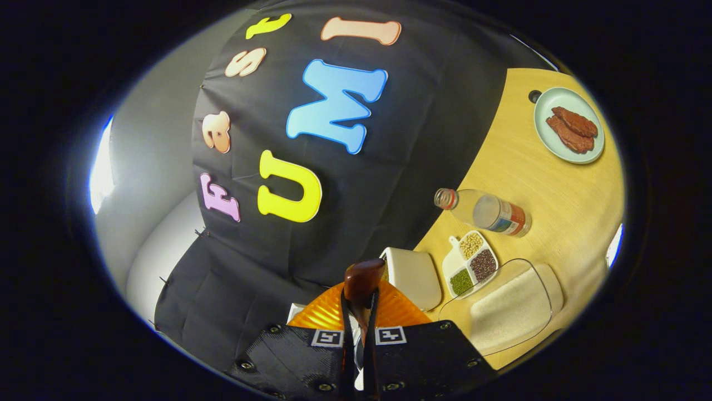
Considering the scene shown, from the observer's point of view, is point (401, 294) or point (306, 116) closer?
point (401, 294)

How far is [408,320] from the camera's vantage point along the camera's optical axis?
77mm

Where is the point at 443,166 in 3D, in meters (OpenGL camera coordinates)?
(0.304, 0.151, -0.576)

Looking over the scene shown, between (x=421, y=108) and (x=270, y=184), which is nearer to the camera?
(x=421, y=108)

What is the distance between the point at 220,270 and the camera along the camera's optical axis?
0.862 m

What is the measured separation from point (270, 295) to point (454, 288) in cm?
101.0

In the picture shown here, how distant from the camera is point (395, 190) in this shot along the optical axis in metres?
0.661

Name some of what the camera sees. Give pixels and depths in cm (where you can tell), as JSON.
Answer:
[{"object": "clear rice container", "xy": [509, 309]}, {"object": "plastic bottle", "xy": [484, 210], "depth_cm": 22.0}, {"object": "spoon", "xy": [361, 281], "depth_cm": 10.2}, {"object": "wooden table", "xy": [556, 184]}]

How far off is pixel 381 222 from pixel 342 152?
0.353m

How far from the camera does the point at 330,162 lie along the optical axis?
2.125ft

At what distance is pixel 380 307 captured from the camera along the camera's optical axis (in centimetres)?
9.3

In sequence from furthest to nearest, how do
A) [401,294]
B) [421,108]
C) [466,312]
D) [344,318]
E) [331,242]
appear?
[331,242], [421,108], [466,312], [401,294], [344,318]

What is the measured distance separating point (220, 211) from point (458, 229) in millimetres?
1150

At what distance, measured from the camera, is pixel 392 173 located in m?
0.629

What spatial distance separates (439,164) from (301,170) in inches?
20.52

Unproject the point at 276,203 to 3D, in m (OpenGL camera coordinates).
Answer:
(-0.370, 0.004, -0.764)

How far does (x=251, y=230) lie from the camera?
85.7cm

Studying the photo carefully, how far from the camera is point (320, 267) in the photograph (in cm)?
91.0
